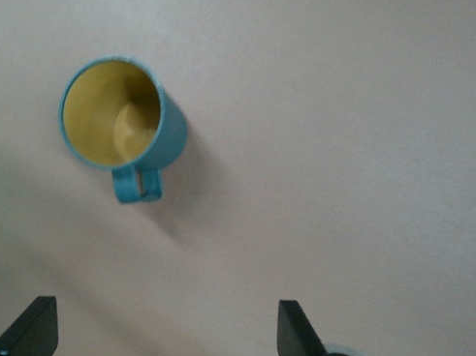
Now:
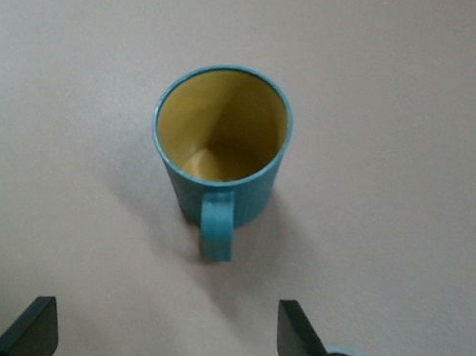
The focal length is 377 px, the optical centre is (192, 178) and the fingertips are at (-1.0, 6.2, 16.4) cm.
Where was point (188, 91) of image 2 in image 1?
[81, 86]
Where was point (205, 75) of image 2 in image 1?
[85, 73]
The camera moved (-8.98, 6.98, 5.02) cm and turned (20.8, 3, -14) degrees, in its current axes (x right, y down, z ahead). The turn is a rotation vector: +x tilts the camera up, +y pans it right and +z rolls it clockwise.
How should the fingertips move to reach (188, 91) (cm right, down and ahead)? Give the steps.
In image 1: (81, 86)
Lens distortion: small
With the camera's turn undone = (81, 86) rotated by (-20.8, -3, 14) degrees = (72, 197)
Shift in x = 72 - 188 = -116 px
Pixels from centre = 72 - 192 = -120 px
Depth = (focal length × move right - pixels from centre × move ahead) / shift = (377 × (-8.98) - (-120) × 5.02) / (-116) = (-3385.46 - (-602.4)) / (-116) = -2783.06 / (-116) = 24.0 cm
Right of the camera = (x - centre x) × depth / focal length = (188 - 192) × 24.0 / 377 = -0.3 cm
Down from the camera = (y - centre y) × depth / focal length = (91 - 178) × 24.0 / 377 = -5.5 cm
Offset = (right, down, depth) - fingertips = (-0.3, -5.5, 24.0) - (-1.0, 6.2, 16.4) = (0.7, -11.7, 7.6) cm
Would closing now pinch that exact spot? no
